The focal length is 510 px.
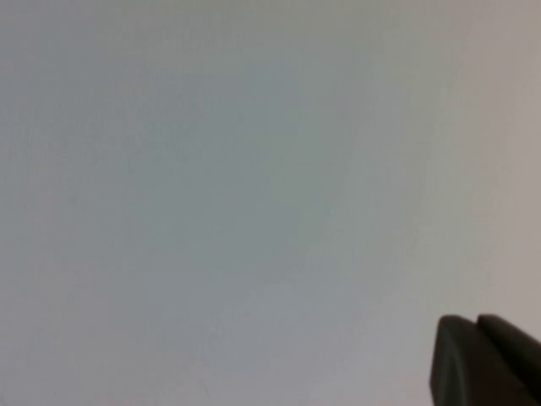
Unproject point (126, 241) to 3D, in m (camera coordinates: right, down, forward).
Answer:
(-0.123, 0.024, 0.445)

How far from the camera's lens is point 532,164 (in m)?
0.42

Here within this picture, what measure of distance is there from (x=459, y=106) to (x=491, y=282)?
0.15 m

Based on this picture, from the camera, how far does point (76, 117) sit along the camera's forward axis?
417 mm

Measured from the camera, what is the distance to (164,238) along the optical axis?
0.44 m

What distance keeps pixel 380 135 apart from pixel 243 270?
163mm

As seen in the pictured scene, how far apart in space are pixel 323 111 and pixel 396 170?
7.8 centimetres

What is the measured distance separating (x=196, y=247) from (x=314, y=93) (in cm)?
16.3

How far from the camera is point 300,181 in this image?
0.43 metres

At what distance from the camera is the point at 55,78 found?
1.342 ft

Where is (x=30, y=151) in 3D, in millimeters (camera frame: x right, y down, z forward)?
(-195, -51, 424)

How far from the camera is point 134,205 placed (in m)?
0.44

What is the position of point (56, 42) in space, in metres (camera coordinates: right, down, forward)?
(-0.166, -0.134, 0.403)

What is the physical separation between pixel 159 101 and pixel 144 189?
7.5cm

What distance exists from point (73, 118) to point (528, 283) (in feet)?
1.34

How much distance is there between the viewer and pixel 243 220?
17.24 inches

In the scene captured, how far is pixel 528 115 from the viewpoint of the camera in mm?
413

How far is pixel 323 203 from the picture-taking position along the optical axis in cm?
43.3
